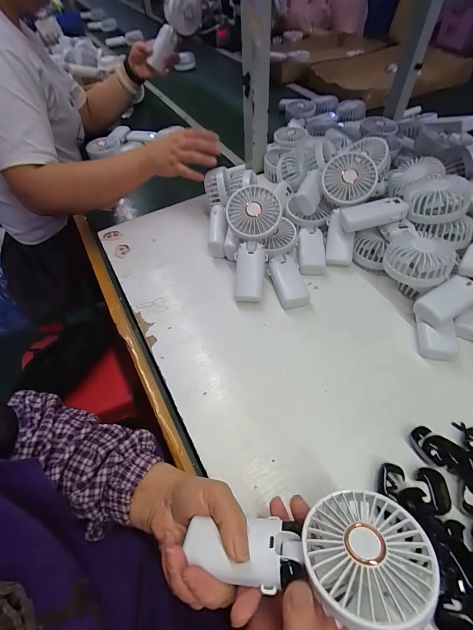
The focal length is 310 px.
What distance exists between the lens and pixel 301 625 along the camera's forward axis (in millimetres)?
199

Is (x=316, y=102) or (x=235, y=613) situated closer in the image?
(x=235, y=613)

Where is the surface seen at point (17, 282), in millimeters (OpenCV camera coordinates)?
(-674, -102, 944)

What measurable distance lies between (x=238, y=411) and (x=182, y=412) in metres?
0.071

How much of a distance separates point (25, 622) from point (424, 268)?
0.522 meters

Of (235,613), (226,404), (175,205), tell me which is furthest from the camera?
(175,205)

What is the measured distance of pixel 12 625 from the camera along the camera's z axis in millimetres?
193

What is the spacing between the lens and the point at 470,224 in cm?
46.3

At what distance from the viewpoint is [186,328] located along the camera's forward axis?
0.468m

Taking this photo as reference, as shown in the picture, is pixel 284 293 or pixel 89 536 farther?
pixel 284 293

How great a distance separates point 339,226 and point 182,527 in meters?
0.476

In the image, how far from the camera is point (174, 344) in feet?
1.478

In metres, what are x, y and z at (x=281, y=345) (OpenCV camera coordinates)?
(0.065, 0.044, 0.445)

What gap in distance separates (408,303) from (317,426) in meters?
0.254

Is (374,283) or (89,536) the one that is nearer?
(89,536)

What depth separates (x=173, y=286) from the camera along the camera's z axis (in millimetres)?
518

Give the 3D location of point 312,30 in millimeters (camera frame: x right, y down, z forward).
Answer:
(400, -1503, 1617)

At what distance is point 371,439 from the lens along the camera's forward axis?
35.8cm

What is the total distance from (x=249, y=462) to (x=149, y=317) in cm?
25.9

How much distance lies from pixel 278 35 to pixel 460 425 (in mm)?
2056

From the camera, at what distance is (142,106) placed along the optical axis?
1.063 m

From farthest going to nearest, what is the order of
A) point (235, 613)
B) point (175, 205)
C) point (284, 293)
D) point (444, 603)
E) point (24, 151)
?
1. point (175, 205)
2. point (24, 151)
3. point (284, 293)
4. point (444, 603)
5. point (235, 613)

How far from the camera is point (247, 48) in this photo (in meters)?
0.552
